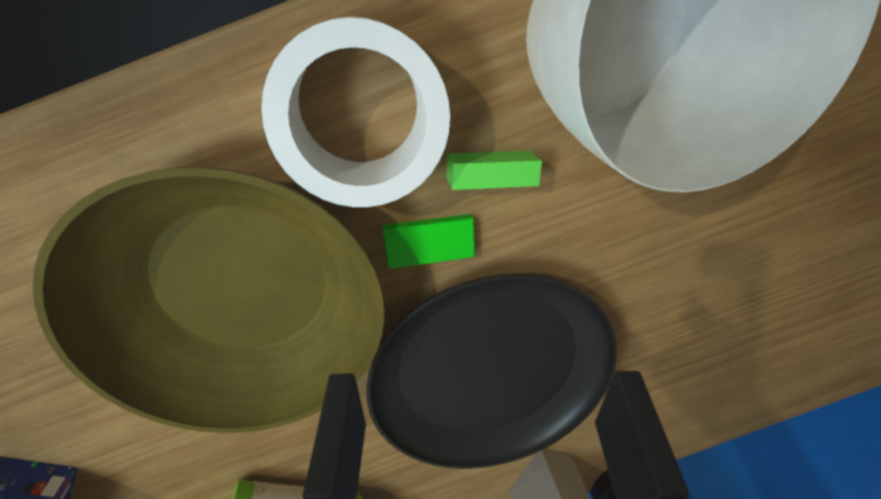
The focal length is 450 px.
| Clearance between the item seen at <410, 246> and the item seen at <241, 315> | 1.0 inches |
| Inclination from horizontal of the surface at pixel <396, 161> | 90 deg |
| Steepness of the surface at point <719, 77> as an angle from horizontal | 80 deg |
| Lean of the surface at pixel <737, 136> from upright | 4 deg |
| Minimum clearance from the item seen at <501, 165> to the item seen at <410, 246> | 1.1 inches |
